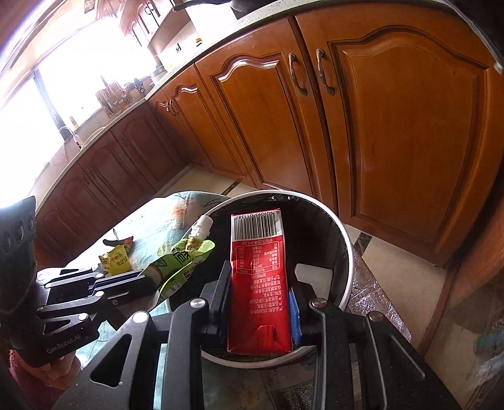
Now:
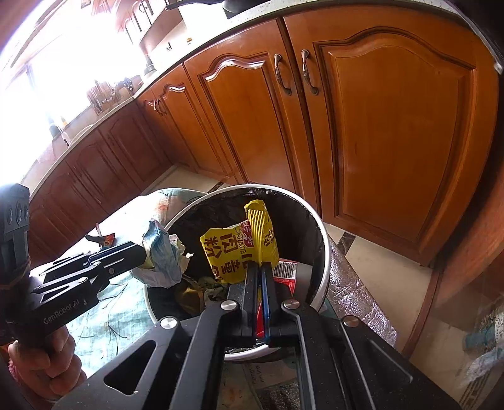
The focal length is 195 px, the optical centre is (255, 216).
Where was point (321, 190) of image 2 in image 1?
[338, 190]
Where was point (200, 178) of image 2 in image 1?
[215, 178]
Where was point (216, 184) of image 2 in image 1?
[232, 184]
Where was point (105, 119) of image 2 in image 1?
[117, 121]
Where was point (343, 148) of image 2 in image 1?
[360, 148]
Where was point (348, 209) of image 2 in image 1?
[365, 209]
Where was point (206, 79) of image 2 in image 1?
[219, 79]
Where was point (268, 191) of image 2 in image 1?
[289, 197]
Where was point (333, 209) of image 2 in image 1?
[350, 209]
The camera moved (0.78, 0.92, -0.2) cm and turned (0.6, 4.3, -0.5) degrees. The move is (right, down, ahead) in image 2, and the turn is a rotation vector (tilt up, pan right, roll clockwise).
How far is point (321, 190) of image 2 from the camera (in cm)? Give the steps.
Match in image 1: (338, 190)
Lens distortion: too large to triangulate
Depth ≈ 60.1 cm
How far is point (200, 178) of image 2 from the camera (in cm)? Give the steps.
Match in image 1: (215, 178)
Lens distortion: small
With the camera's turn undone = (215, 178) rotated by (-0.6, -4.3, 0.5) degrees = (200, 179)
Shift in y = 179 − 178 = 1 px, too small to triangulate
Depth ≈ 122.8 cm
